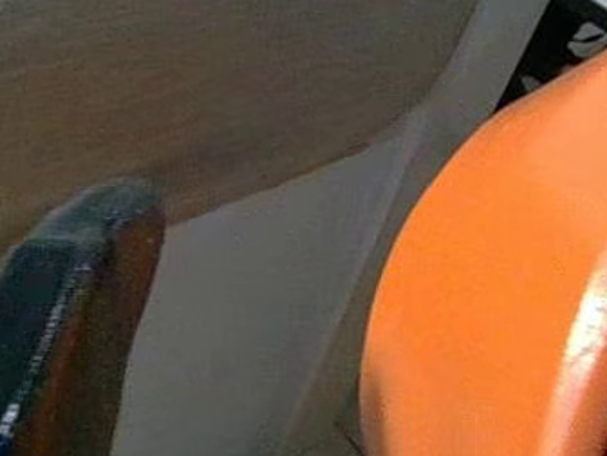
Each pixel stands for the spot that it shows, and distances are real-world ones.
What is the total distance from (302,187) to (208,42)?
0.170 meters

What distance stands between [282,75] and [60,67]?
127 mm

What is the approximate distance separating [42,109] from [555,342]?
9.96 inches

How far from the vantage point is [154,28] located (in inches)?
11.34

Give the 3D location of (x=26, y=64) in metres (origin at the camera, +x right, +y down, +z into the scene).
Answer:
(-0.102, -0.060, 0.260)

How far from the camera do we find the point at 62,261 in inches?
2.89

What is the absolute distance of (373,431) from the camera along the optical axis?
0.349 ft

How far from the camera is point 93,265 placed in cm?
7.3

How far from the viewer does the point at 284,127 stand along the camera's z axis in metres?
0.403

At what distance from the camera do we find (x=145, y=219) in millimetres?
89

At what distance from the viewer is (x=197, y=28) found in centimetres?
30.3

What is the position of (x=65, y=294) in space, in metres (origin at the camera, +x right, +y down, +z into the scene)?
(-0.023, 0.006, 0.070)

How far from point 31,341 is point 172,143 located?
0.961 ft

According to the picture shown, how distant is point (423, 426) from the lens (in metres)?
0.091

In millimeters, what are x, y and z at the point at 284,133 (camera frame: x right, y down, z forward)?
(-11, -53, 406)

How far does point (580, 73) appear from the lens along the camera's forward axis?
102 millimetres
